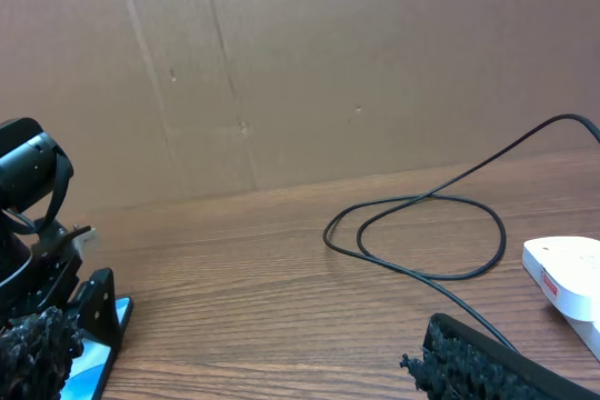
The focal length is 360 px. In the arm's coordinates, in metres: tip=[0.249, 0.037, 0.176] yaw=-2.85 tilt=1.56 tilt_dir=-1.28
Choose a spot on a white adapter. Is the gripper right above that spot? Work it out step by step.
White adapter: at (567, 260)
Spot straight below the gripper: below the image
Gap right in the image ≈ 0.226 m
Gap up in the image ≈ 0.170 m
Image right, in the arm's axes = (cos(yaw), sin(yaw)) = (cos(-2.85), sin(-2.85)) = (-0.958, -0.287)
Image up, in the arm's axes = (-sin(yaw), cos(yaw)) = (0.287, -0.958)
Move = gap right × image right + gap up × image up = 0.226 × (-0.958, -0.287) + 0.170 × (0.287, -0.958) = (-0.168, -0.228) m
New position = tip + move = (0.249, 0.037) + (-0.168, -0.228) = (0.081, -0.191) m
Distance to move = √((-0.168)² + (-0.228)²) = 0.283 m
Lined up (within 0.02 m)? 0.283 ≥ 0.02, so no
